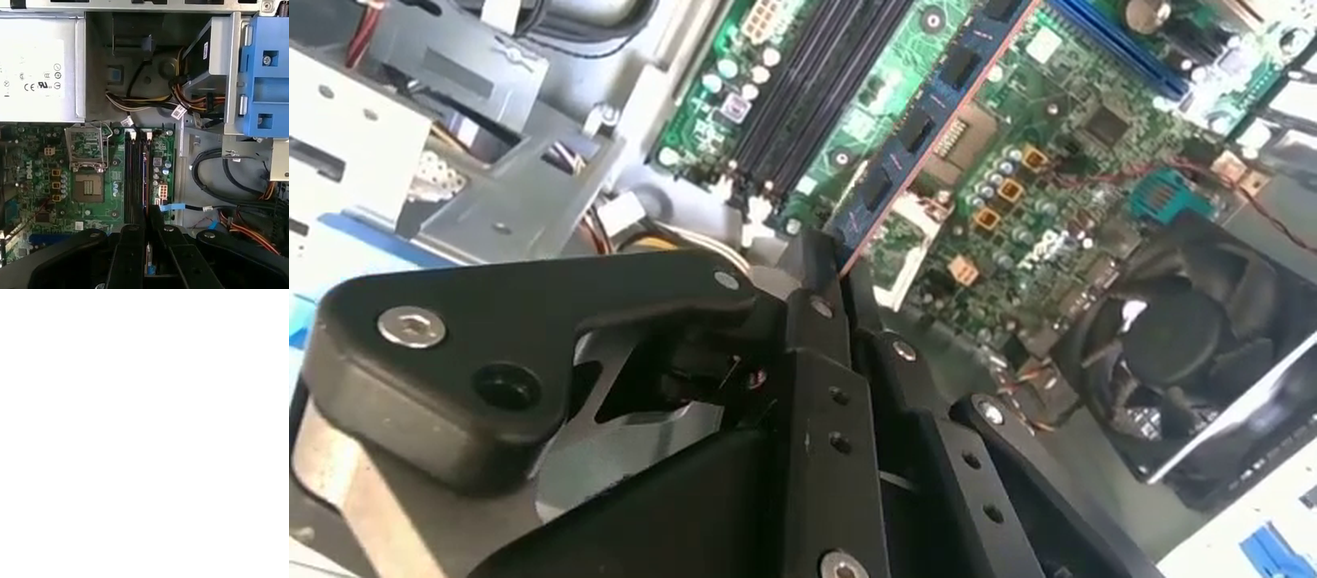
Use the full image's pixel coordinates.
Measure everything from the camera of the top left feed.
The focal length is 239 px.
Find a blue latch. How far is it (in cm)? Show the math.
Pixel: (273, 72)
Endpoints: (267, 137), (278, 17)
Apparent size = √((278 - 267)² + (137 - 17)²) = 121 px
Physical size ≈ 8.1 cm
Depth = focal length · physical size / apparent size = 239 · 8.1 / 121 = 16.0 cm
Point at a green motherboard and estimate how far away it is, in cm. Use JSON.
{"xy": [33, 163], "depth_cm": 33.1}
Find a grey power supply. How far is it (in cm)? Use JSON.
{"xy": [9, 67], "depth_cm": 17.7}
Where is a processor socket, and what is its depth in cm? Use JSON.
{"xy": [87, 187], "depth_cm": 33.3}
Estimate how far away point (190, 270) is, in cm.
7.9
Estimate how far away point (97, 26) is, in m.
0.214
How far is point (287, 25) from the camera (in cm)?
15.8
